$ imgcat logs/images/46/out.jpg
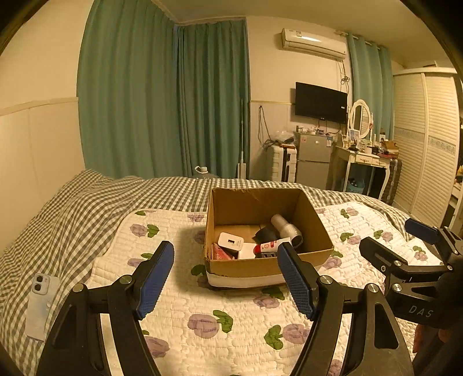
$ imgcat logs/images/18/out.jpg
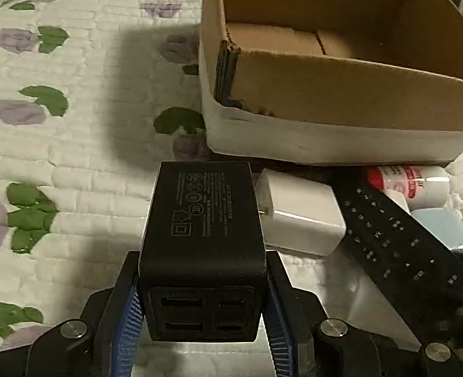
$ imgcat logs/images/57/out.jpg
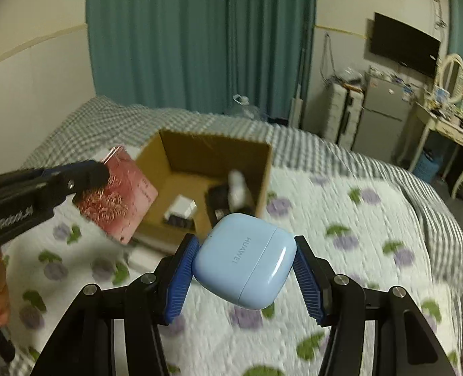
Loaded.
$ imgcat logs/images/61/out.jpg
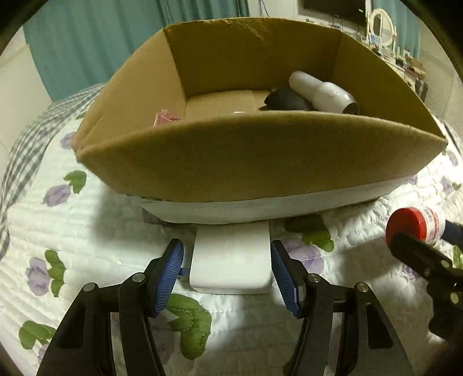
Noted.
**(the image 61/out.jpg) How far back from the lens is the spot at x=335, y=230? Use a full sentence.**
The distance from the camera to the spot at x=335, y=230 comes out to 0.4 feet.

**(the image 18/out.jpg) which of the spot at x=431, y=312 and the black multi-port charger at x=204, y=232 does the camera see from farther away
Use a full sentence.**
Seen from the camera, of the spot at x=431, y=312 and the black multi-port charger at x=204, y=232 the further one is the spot at x=431, y=312.

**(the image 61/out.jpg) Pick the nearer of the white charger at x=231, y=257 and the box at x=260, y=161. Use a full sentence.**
Looking at the white charger at x=231, y=257 and the box at x=260, y=161, the camera sits closer to the box.

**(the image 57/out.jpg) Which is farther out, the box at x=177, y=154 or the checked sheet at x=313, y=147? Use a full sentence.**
Comparing the box at x=177, y=154 with the checked sheet at x=313, y=147, the object at greater depth is the checked sheet.

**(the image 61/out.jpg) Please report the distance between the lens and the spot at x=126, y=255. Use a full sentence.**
Measured from the camera, the spot at x=126, y=255 is 0.4 feet away.

